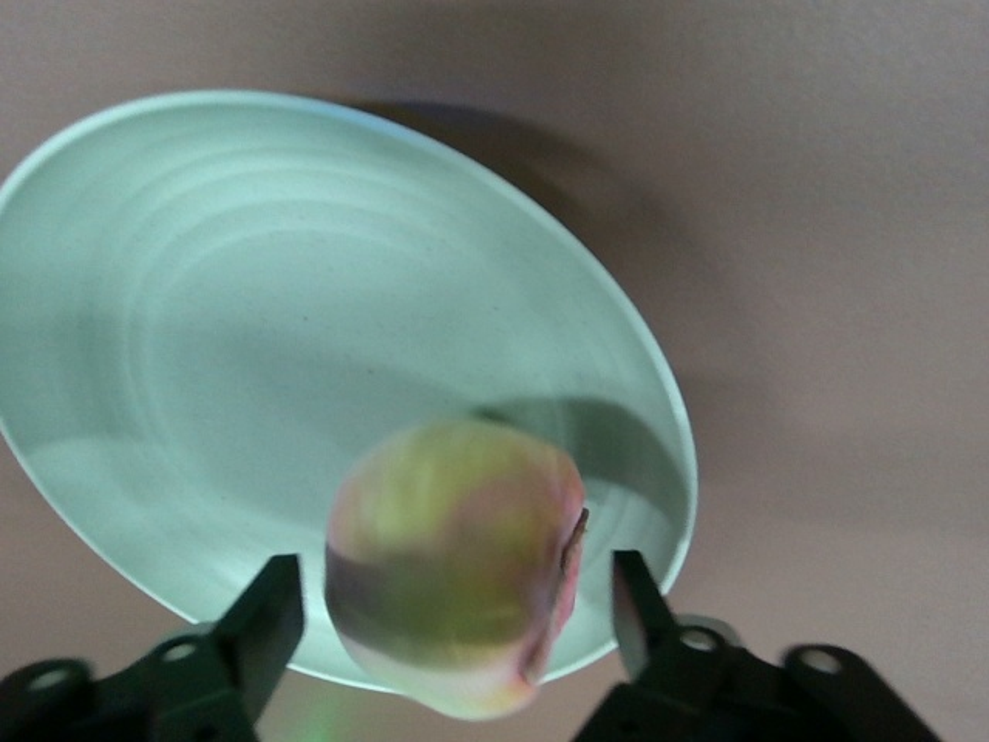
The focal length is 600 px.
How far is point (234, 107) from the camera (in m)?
0.138
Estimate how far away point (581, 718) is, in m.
0.271
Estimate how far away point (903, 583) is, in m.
0.198
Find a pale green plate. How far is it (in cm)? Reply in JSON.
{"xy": [232, 308], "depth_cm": 18.6}
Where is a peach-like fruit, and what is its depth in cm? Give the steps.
Pixel: (456, 565)
Opposite edges: (396, 688), (508, 426)
Span in pixels = √((508 − 396)² + (688 − 426)²) = 285 px
True span ≈ 7.0 cm
Depth = focal length × true span / span in pixels = 600 × 7.0 / 285 = 14.7 cm
